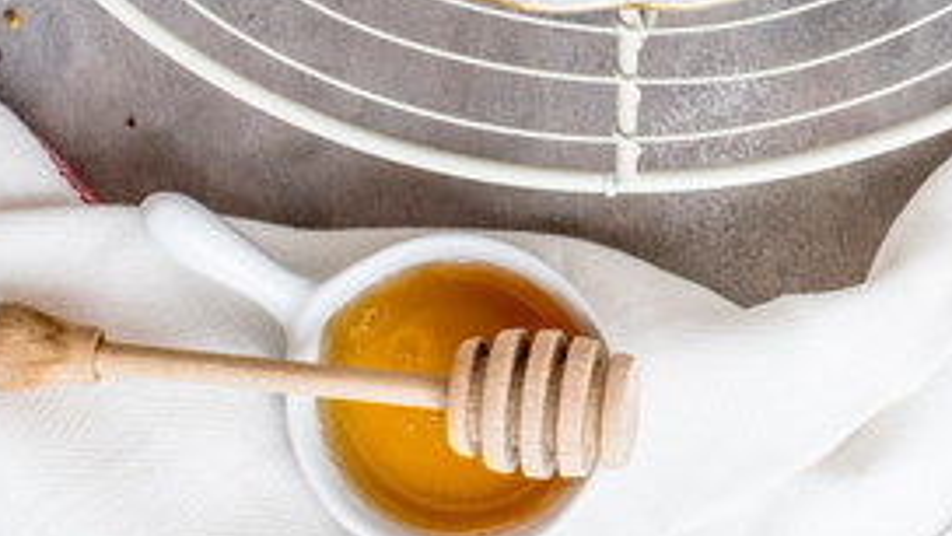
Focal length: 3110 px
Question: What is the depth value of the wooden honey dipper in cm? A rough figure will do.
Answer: approx. 59 cm

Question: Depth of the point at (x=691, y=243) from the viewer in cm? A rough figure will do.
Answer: approx. 64 cm

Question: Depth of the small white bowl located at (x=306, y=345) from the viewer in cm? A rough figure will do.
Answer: approx. 61 cm

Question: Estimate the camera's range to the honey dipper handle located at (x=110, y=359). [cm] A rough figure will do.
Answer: approx. 61 cm

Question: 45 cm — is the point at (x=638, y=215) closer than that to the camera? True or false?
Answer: false

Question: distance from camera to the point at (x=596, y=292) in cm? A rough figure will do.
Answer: approx. 63 cm

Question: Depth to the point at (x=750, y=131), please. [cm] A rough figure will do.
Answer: approx. 64 cm

